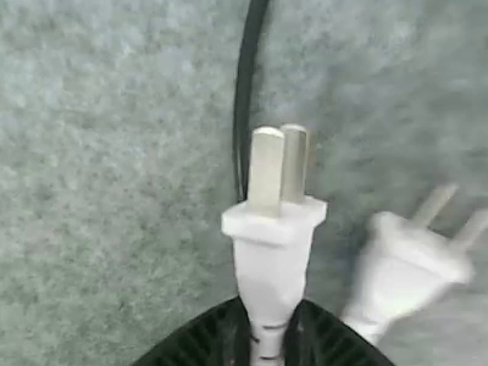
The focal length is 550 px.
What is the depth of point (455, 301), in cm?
15.7
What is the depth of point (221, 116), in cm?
13.3
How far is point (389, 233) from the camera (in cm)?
13.8
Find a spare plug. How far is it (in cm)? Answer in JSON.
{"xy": [406, 272], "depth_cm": 13.9}
